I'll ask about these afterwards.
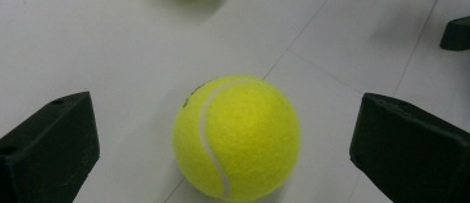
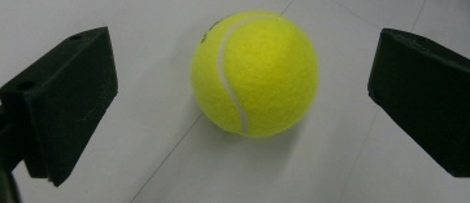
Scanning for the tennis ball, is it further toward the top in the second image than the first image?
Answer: yes
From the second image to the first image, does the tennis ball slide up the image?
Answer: no
